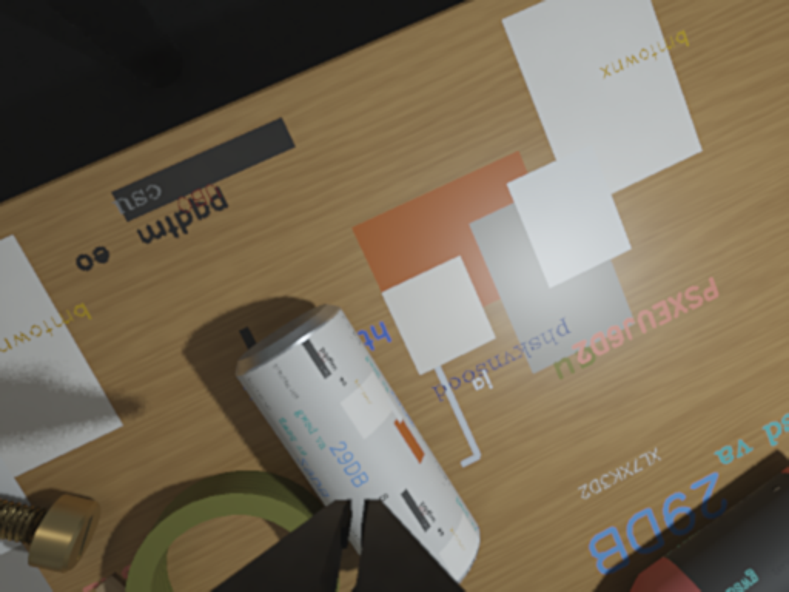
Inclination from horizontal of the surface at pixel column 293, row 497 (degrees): 90
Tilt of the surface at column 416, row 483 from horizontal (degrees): 36
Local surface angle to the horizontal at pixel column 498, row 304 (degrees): 0
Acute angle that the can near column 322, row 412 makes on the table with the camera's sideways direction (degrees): 59
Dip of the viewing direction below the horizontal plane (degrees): 81
